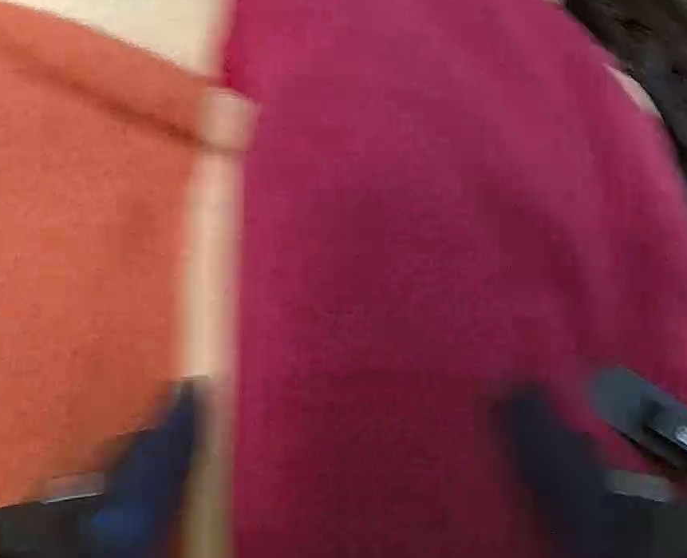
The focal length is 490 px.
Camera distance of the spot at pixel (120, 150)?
12.7 centimetres from the camera.
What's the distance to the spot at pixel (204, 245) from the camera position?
12.9 centimetres.
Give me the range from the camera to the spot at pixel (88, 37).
The camera is 11.8 centimetres from the spot at pixel (88, 37).
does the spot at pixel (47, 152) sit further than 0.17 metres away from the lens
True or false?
false
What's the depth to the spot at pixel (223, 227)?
Maybe 13.0 centimetres.
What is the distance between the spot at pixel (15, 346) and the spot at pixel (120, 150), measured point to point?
They're about 6.2 centimetres apart.
